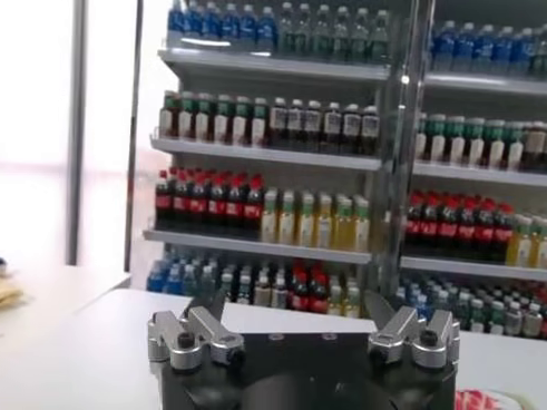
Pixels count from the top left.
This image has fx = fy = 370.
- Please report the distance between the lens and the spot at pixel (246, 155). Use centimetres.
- 139.7 cm
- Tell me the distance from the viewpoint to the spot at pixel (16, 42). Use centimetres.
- 198.5 cm
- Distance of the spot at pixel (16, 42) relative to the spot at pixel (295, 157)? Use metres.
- 1.757 m
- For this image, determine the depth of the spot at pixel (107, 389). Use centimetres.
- 39.0 cm
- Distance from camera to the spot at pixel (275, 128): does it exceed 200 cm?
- no
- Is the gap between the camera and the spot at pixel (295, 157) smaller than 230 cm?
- yes
